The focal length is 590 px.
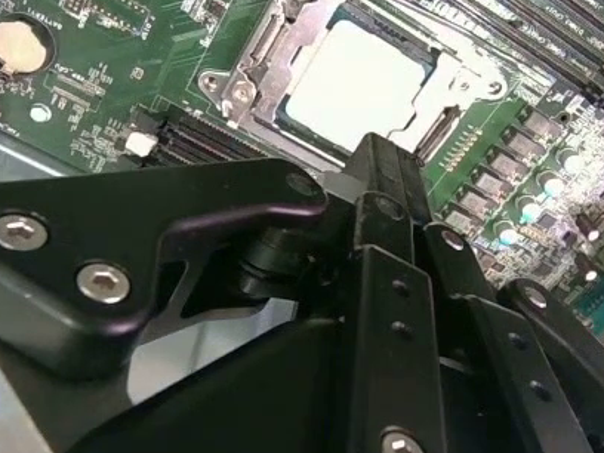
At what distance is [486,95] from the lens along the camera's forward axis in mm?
223

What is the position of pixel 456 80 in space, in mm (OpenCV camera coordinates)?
(59, -55, 216)

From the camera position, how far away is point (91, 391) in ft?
0.239

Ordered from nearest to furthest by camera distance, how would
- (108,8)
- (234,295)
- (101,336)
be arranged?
1. (101,336)
2. (234,295)
3. (108,8)

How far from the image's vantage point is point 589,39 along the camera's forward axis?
0.208 m

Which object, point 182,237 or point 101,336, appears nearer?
point 101,336

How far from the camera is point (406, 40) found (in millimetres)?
212

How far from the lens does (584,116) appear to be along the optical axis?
226 millimetres

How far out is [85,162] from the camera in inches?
9.87

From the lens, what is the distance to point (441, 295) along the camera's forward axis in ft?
0.355

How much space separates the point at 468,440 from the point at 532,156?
7.19 inches

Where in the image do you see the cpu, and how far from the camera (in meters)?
[357,80], 0.216 meters

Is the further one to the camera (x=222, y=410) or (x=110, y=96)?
(x=110, y=96)

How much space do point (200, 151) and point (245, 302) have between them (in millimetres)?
139

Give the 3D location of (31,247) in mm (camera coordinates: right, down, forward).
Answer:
(-33, 3, 73)

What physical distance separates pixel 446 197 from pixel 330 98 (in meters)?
0.070

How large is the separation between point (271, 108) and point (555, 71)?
4.34 inches

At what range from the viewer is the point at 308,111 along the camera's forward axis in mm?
224
